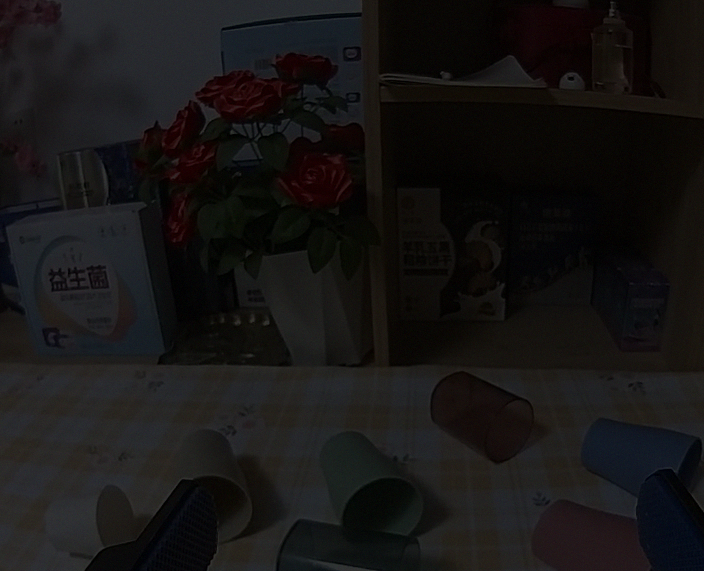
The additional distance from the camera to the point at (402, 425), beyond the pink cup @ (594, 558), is 275 mm.
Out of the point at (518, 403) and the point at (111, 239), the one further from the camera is the point at (111, 239).
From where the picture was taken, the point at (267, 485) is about 537 mm away.
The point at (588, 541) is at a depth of 362 mm.
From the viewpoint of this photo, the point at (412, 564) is 381 mm away.
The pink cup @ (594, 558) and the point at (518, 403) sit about 207 mm from each other.
